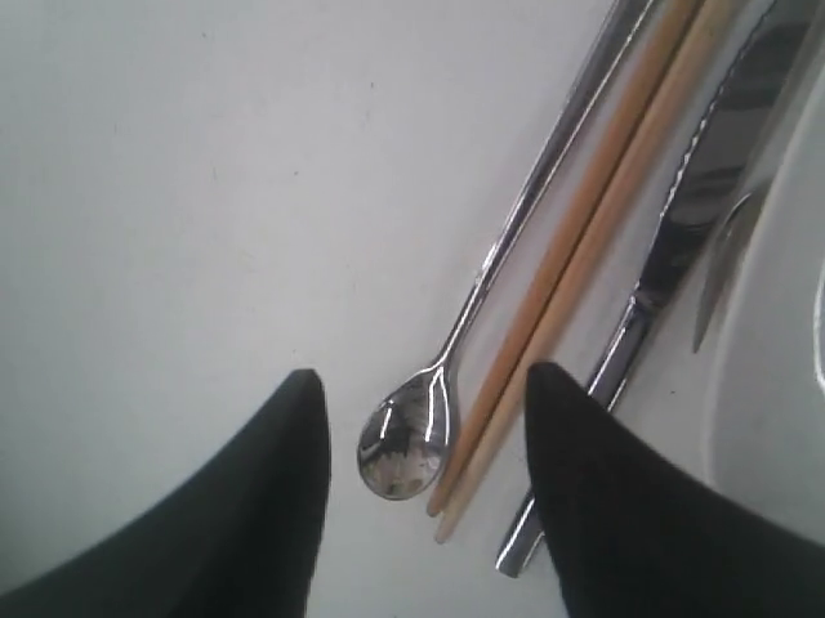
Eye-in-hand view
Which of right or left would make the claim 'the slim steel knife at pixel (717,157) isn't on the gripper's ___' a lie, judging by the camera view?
Right
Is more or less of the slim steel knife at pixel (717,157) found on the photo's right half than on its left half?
More
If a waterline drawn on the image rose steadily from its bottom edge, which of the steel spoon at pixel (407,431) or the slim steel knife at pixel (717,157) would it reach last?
The slim steel knife
